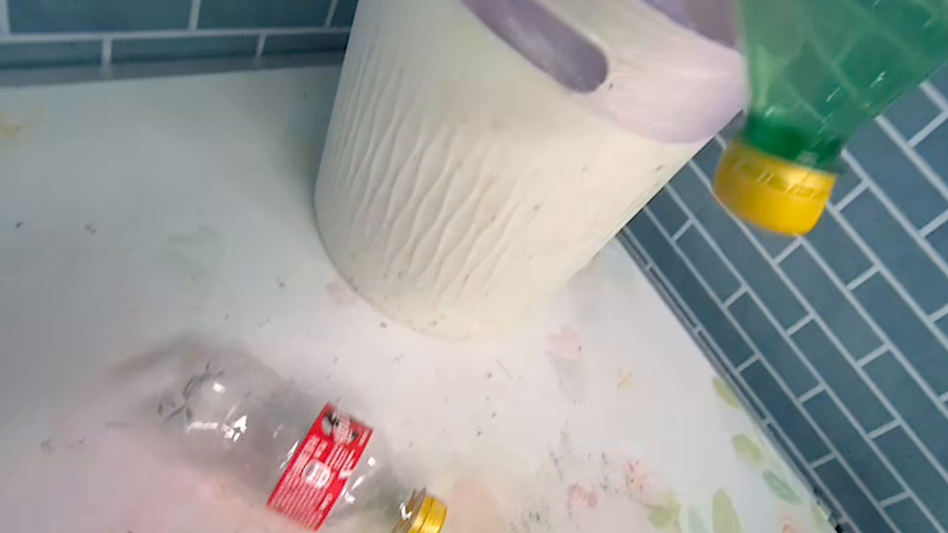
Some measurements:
Prompt: If the robot picked up the yellow cap at (777, 194) and carried it to the red label, would that object end up farther from the camera or closer to it than where it started?
Response: Farther.

Prompt: In the picture, would the red label be moved right or left to get to the yellow cap at (777, 194)?
Response: Right.

Prompt: Using the yellow cap at (777, 194) as the anchor, which vertical direction in the image is the red label? Answer up or down.
Response: Down.

